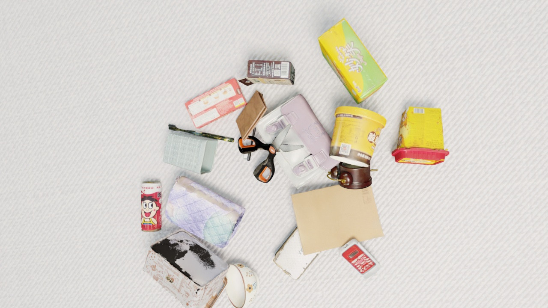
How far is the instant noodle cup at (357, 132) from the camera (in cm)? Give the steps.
Edge pixels: (362, 108), (348, 164)
Real size: about 13.3 cm
Size in pixels = sqrt((362 - 348)^2 + (164 - 108)^2) = 58 px
Focal length: about 390 px
Distance = focal length * real size / size in pixels = 390 * 13.3 / 58 = 89.4 cm
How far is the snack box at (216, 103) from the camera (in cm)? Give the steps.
Edge pixels: (189, 116), (241, 90)
Real size: about 15.1 cm
Size in pixels = sqrt((241 - 189)^2 + (116 - 90)^2) = 58 px
Distance = focal length * real size / size in pixels = 390 * 15.1 / 58 = 101.5 cm
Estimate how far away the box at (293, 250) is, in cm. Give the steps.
Edge pixels: (298, 229), (273, 260)
Real size: about 10.3 cm
Size in pixels = sqrt((298 - 273)^2 + (260 - 229)^2) = 40 px
Distance = focal length * real size / size in pixels = 390 * 10.3 / 40 = 100.4 cm
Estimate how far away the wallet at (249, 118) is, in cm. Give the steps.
Edge pixels: (263, 97), (239, 132)
Real size: about 10.4 cm
Size in pixels = sqrt((263 - 239)^2 + (132 - 97)^2) = 42 px
Distance = focal length * real size / size in pixels = 390 * 10.4 / 42 = 96.6 cm
